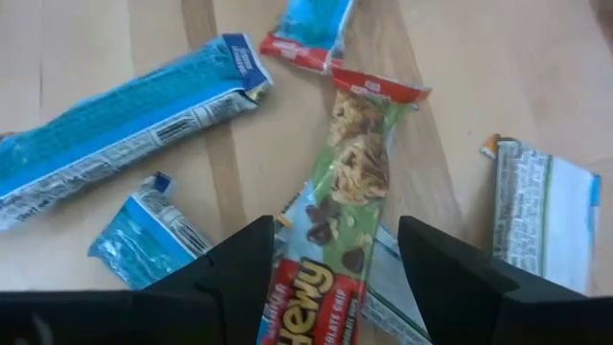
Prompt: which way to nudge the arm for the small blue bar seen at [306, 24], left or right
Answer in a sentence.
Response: For alignment with the small blue bar seen at [306, 24], the direction of travel is left.

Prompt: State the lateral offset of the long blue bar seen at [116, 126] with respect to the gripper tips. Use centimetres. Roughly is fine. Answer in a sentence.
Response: The lateral shift required before the jaws line up with the long blue bar seen at [116, 126] is 9 cm to the left.

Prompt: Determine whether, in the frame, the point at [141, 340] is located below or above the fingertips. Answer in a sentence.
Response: In the frame, the point at [141, 340] is below the fingertips.

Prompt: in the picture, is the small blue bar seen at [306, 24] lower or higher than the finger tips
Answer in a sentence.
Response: In the picture, the small blue bar seen at [306, 24] appears higher than the finger tips.

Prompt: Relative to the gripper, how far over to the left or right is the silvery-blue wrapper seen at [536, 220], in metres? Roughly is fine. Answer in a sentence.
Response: The TCP must translate sideways to align with the silvery-blue wrapper seen at [536, 220], by 0.07 m to the right.

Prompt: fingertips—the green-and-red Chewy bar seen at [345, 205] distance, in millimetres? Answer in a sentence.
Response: Measured from the fingertips, the green-and-red Chewy bar seen at [345, 205] is 8 mm away.

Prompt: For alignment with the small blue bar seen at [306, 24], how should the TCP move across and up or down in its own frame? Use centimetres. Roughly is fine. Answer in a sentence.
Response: It's 1 cm to the left and 7 cm up in the gripper's frame.

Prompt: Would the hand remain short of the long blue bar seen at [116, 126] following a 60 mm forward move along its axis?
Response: nope

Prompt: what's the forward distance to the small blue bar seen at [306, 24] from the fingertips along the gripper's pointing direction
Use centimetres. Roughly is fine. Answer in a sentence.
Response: In the pointing direction, the distance still to close between the jaws and the small blue bar seen at [306, 24] is 5 cm.

